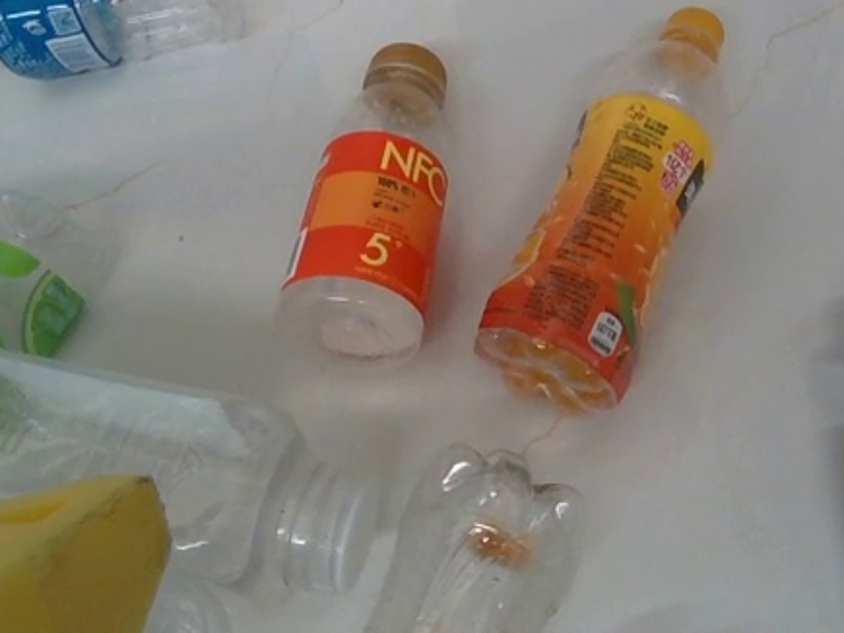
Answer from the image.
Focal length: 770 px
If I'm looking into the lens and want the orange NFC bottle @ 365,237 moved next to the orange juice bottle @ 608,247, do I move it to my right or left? Left
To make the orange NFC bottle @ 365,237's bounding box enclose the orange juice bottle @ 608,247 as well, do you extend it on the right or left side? Right
